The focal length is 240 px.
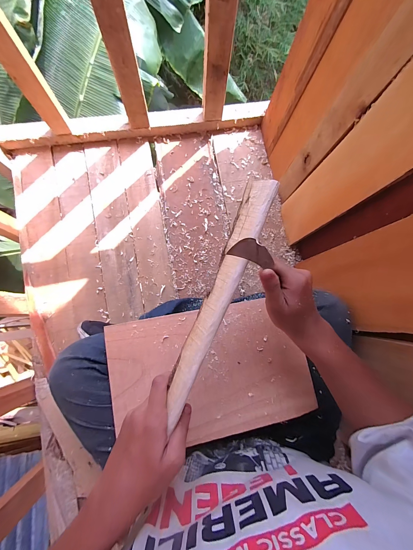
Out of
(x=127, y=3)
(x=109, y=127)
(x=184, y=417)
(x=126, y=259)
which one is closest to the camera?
(x=184, y=417)

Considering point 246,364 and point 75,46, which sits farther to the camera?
point 75,46

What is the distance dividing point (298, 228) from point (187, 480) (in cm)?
55.5

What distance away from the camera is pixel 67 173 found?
2.160ft

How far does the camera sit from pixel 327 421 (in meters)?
0.44

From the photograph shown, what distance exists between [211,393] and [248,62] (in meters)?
2.65

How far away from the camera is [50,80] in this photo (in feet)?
3.70

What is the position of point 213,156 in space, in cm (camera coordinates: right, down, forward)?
(2.1, -34.7, 68.9)

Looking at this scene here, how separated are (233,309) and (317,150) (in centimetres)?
36.5

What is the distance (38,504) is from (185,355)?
26.10 inches

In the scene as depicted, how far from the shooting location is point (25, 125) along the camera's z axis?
664 mm

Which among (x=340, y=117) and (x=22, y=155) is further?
(x=22, y=155)

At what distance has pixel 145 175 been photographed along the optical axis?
671 millimetres

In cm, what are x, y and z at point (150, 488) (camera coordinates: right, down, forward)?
(-5.6, 21.7, 23.9)

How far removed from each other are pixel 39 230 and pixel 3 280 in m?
0.58

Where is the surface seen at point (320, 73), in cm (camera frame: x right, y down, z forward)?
(20.5, -36.4, 42.6)

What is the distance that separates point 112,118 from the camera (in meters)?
0.72

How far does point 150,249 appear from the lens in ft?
2.10

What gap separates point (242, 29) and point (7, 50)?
87.07 inches

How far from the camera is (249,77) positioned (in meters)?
2.15

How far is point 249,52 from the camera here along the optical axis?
1995mm

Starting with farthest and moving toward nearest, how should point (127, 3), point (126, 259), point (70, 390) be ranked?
point (127, 3) > point (126, 259) > point (70, 390)
